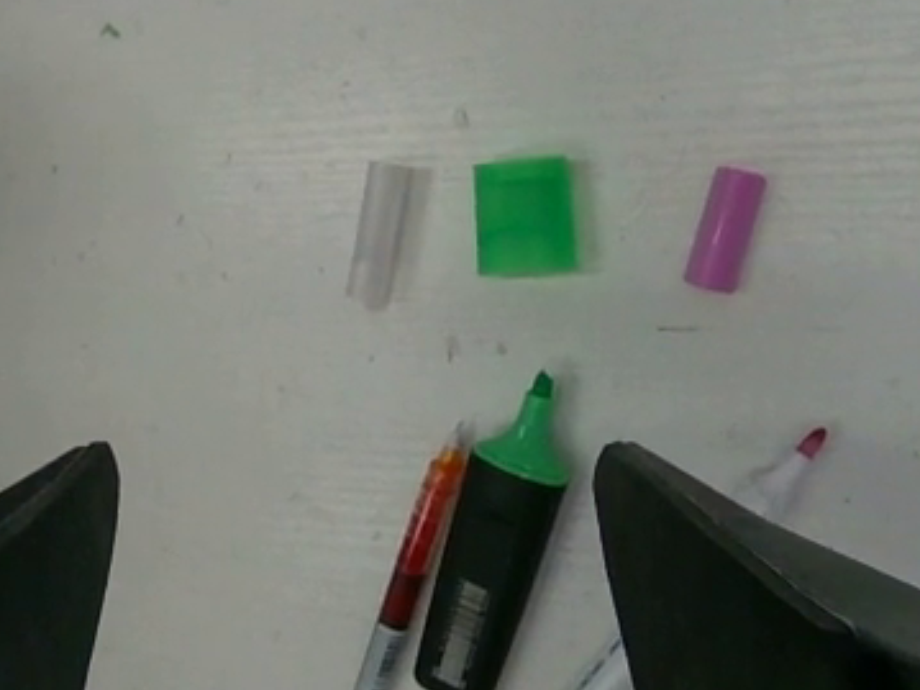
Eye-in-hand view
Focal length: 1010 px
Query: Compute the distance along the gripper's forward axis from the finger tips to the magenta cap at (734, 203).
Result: The gripper's remaining advance to be level with the magenta cap at (734, 203) is 9.5 centimeters.
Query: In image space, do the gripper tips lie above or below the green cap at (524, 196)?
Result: The gripper tips appear below the green cap at (524, 196) in the photo.
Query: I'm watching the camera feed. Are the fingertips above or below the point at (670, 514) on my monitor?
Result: In the shot, the fingertips are above the point at (670, 514).
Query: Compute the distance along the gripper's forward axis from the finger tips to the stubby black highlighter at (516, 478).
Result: The gripper's remaining advance to be level with the stubby black highlighter at (516, 478) is 5.4 centimeters.
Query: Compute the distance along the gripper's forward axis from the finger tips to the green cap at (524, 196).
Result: The gripper's remaining advance to be level with the green cap at (524, 196) is 11.1 centimeters.
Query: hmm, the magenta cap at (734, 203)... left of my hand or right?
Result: To line up with the magenta cap at (734, 203), the gripper must shift right.
